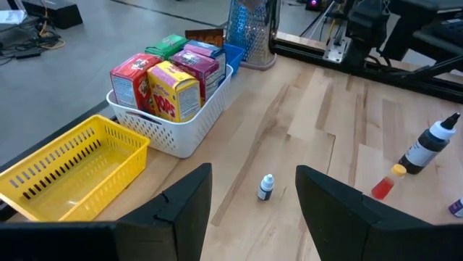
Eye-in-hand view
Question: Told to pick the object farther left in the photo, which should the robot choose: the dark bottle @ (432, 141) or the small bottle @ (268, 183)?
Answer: The small bottle

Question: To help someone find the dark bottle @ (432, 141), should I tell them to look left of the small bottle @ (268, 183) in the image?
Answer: No

